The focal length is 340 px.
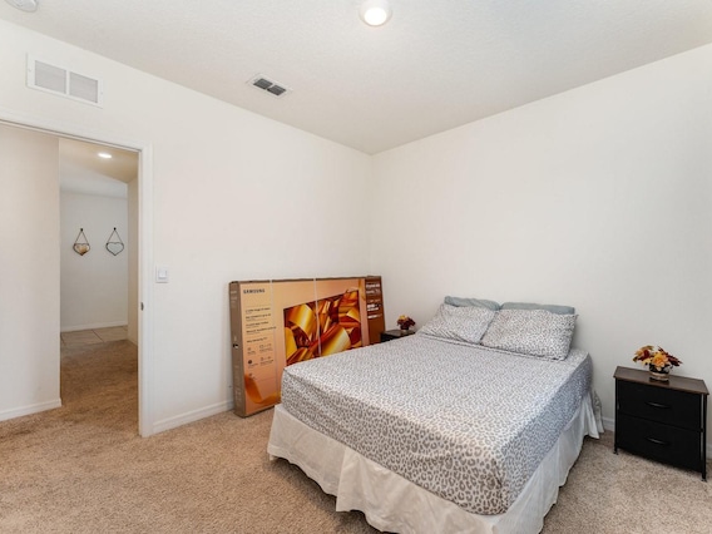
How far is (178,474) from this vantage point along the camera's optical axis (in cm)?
205

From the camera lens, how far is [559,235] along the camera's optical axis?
2756 mm

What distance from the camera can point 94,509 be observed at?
5.77 feet

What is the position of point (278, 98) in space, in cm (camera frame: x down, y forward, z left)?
(-141, 286, 64)

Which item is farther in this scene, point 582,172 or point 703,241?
point 582,172

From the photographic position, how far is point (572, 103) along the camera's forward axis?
2.68 meters

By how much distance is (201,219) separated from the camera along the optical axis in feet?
9.23

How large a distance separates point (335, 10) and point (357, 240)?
2530 millimetres

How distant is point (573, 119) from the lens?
268 cm

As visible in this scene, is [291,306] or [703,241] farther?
[291,306]

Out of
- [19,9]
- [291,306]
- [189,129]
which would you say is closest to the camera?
[19,9]

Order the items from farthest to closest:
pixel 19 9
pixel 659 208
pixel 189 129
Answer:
1. pixel 189 129
2. pixel 659 208
3. pixel 19 9

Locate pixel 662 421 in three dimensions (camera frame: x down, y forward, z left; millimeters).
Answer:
(940, 2023, -1862)

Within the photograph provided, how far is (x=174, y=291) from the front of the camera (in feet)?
8.80

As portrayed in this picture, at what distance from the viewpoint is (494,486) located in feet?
3.94

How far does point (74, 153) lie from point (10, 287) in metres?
2.04

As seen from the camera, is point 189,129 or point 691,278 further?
point 189,129

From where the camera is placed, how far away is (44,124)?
2.13m

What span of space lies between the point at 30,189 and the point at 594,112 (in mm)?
4663

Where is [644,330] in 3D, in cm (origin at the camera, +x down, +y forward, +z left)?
(45, 237, -205)

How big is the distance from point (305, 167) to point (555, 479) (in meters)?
3.22

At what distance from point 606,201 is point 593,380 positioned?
137 centimetres

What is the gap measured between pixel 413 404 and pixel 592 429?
165 centimetres
